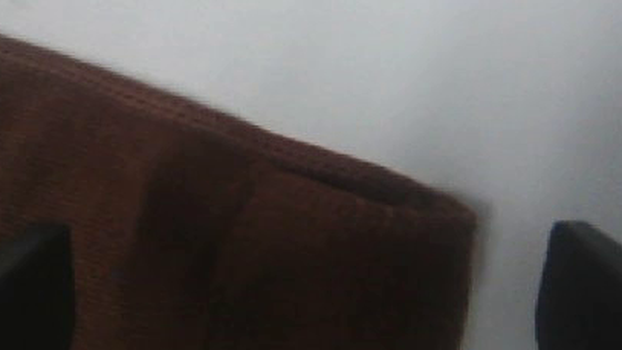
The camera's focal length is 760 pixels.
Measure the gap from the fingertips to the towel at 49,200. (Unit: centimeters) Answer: 6.0
